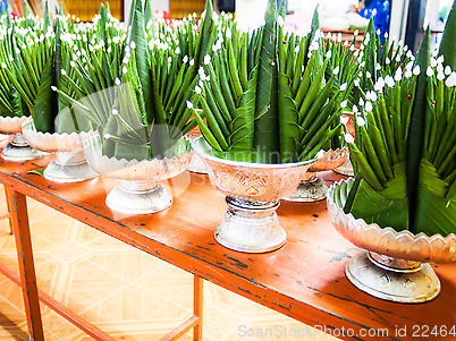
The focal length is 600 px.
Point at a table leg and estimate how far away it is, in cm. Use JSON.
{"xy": [197, 307], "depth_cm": 134.4}
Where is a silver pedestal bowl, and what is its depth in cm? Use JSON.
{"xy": [251, 198], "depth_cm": 79.0}
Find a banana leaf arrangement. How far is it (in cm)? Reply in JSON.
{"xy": [267, 93], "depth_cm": 78.7}
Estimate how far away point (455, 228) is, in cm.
70.0
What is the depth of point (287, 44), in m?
0.802
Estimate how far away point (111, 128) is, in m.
0.887
